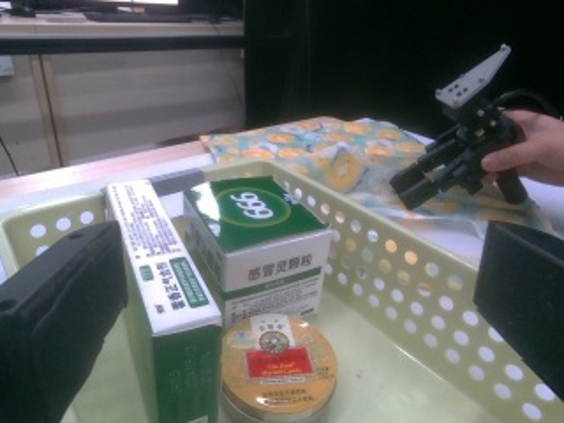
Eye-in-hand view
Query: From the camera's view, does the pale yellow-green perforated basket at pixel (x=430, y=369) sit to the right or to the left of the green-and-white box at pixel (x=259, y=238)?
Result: right
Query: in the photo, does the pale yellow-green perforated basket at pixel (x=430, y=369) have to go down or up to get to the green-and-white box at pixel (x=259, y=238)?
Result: up
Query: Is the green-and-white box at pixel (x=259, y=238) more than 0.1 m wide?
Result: no
